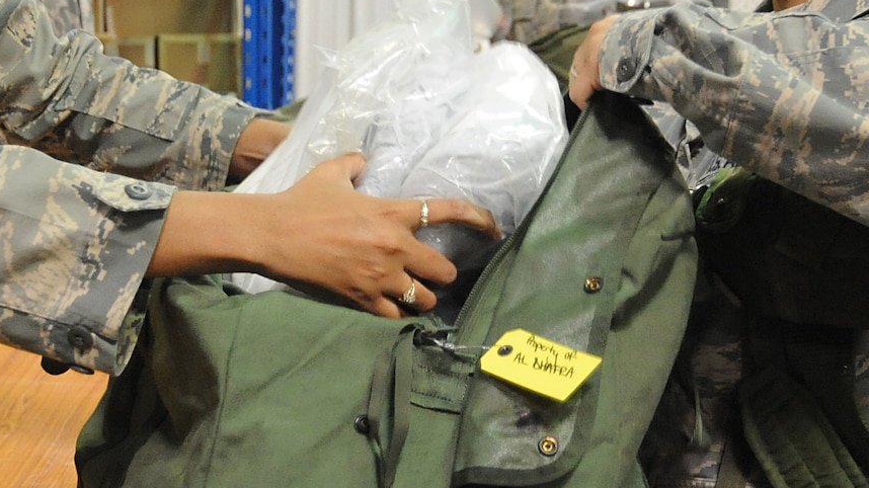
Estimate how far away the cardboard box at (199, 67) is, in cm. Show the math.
Edge pixels: (156, 63), (241, 63)
True size ≈ 29.7 cm
Size in pixels = 241 - 156 = 85 px
Focal length ≈ 1440 px
Distance from the camera = focal length * true size / size in pixels = 1440 * 29.7 / 85 = 503.2 cm
